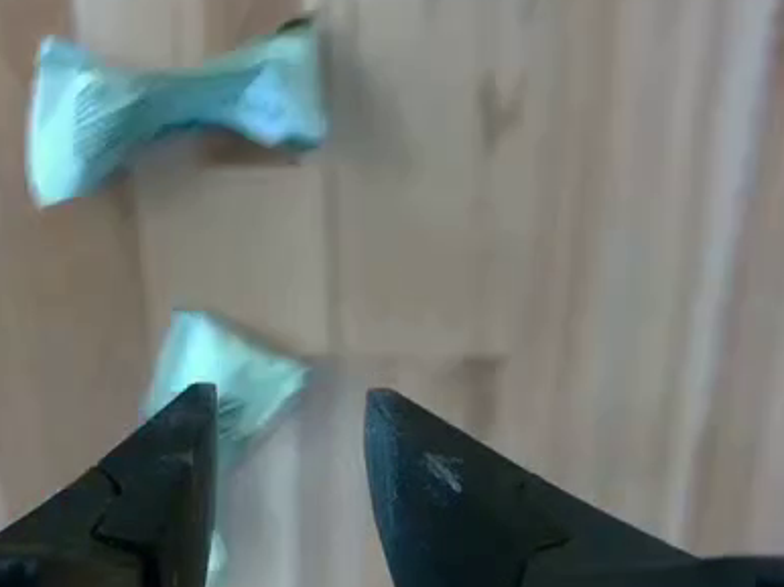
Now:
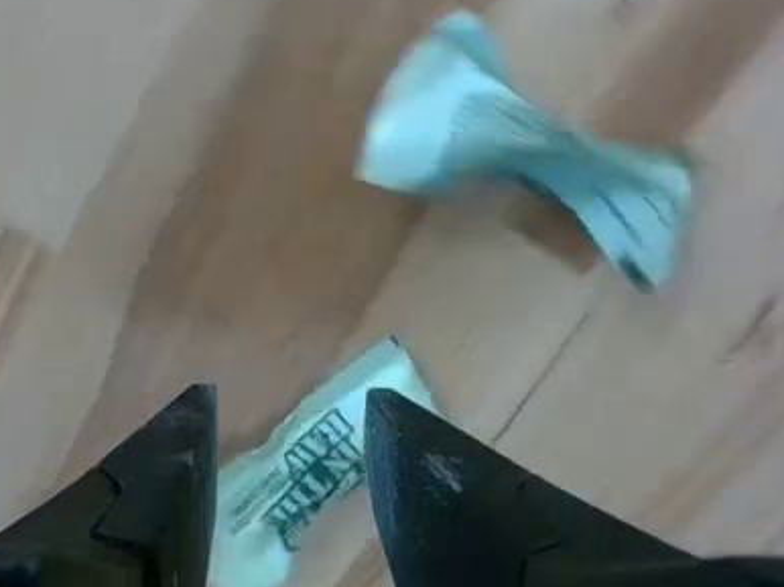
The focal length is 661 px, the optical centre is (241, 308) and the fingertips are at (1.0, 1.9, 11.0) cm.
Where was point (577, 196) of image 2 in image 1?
[221, 108]
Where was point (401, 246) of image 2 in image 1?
[136, 229]
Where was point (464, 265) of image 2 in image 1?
[194, 215]
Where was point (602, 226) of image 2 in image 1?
[257, 124]
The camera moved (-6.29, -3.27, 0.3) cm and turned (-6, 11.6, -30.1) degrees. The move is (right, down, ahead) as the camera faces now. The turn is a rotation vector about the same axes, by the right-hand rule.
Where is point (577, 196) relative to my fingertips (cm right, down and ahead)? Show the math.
Match in image 1: (221, 108)
Lens distortion: small
With the camera's turn undone = (221, 108) rotated by (6, -11.6, 30.1) degrees = (215, 13)
Disparity in x = 215 - 577 = -362 px
Pixels from centre = 215 - 241 = -26 px
Depth = (focal length * move right - pixels from centre * move ahead) / disparity = (661 * (-6.29) - (-26) * 0.3) / (-362) = (-4157.69 - (-7.8)) / (-362) = -4149.89 / (-362) = 11.5 cm
Right of the camera = (x - centre x) * depth / focal length = (577 - 241) * 11.5 / 661 = 5.8 cm
Down from the camera = (y - centre y) * depth / focal length = (196 - 308) * 11.5 / 661 = -1.9 cm
From the fingertips = (right, down, depth) - fingertips = (5.8, -1.9, 11.5) - (1.0, 1.9, 11.0) = (4.8, -3.8, 0.5) cm
Between the fingers? no
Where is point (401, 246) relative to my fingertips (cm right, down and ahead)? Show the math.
Match in image 1: (136, 229)
Lens distortion: small
With the camera's turn undone = (136, 229) rotated by (6, -11.6, 30.1) degrees = (72, 74)
Disparity in x = 72 - 401 = -329 px
Pixels from centre = 72 - 241 = -169 px
Depth = (focal length * move right - pixels from centre * move ahead) / disparity = (661 * (-6.29) - (-169) * 0.3) / (-329) = (-4157.69 - (-50.7)) / (-329) = -4106.99 / (-329) = 12.5 cm
Right of the camera = (x - centre x) * depth / focal length = (401 - 241) * 12.5 / 661 = 3.0 cm
Down from the camera = (y - centre y) * depth / focal length = (246 - 308) * 12.5 / 661 = -1.2 cm
From the fingertips = (right, down, depth) - fingertips = (3.0, -1.2, 12.5) - (1.0, 1.9, 11.0) = (2.0, -3.1, 1.5) cm
Between the fingers? no
